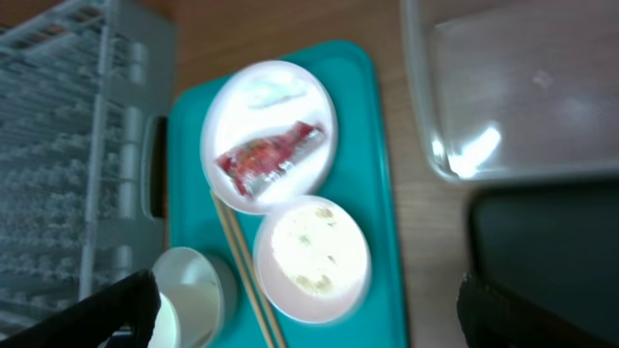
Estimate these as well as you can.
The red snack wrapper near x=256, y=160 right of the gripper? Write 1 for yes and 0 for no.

0

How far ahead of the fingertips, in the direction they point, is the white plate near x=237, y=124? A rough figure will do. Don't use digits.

thirty-two centimetres

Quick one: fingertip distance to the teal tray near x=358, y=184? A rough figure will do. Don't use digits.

twenty-five centimetres

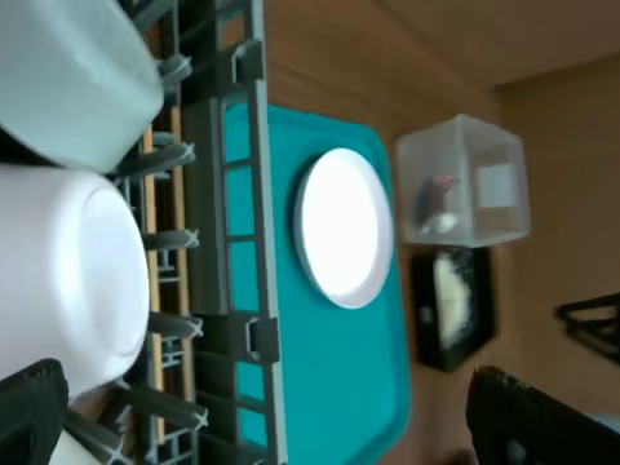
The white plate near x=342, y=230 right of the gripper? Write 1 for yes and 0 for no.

1

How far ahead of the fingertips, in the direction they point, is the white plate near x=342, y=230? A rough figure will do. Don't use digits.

thirty-eight centimetres

